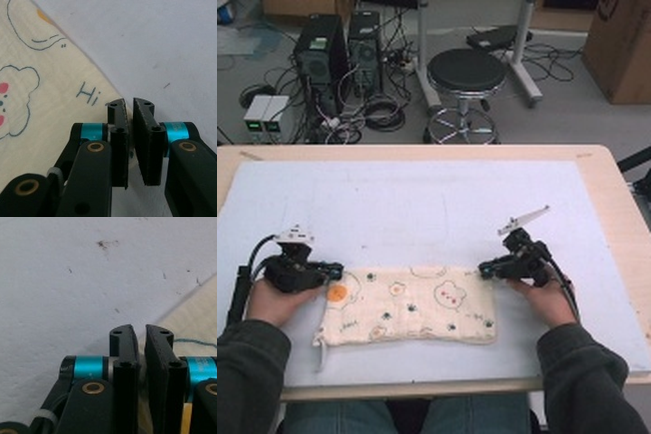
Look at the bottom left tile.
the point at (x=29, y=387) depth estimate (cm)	9.9
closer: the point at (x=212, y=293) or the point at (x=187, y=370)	point at (x=187, y=370)
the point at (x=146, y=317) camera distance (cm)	12.8
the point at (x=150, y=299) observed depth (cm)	13.4
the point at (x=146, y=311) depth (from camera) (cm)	13.0
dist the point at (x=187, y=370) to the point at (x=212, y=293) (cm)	7.7
